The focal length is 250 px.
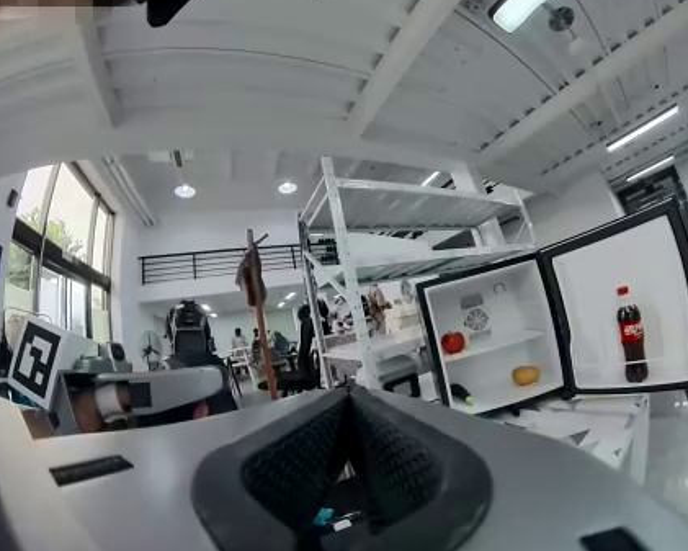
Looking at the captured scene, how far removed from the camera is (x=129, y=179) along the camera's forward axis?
4.206 metres

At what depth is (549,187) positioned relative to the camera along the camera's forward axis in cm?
373.6

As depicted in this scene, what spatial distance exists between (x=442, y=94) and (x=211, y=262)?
643.0cm

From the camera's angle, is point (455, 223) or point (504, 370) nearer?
point (504, 370)

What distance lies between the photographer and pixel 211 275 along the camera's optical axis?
6.220 m

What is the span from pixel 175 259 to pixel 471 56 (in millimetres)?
7240

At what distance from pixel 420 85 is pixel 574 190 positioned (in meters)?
4.363

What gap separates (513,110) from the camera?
2050mm

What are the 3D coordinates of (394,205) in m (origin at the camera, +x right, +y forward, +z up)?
(0.333, 1.569, 0.463)

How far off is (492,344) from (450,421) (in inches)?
33.62

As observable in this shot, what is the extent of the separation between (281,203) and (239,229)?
146.9cm

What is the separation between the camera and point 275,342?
600.9 cm

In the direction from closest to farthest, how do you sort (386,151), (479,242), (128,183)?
(386,151) → (479,242) → (128,183)

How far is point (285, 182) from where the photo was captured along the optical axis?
5.542 meters

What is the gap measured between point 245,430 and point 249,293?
3.756 feet

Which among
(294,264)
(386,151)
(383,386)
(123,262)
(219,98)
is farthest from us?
(294,264)

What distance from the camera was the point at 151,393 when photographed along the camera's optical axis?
15.1 centimetres

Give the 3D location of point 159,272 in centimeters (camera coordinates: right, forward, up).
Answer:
(-487.3, 570.5, 5.2)

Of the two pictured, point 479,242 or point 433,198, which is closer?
point 433,198

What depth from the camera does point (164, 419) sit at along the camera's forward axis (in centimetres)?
16.8

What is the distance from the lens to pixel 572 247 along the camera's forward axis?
53.1 cm

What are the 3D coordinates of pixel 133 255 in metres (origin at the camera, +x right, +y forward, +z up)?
(-5.417, 5.273, 0.458)

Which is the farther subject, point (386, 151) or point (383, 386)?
point (386, 151)
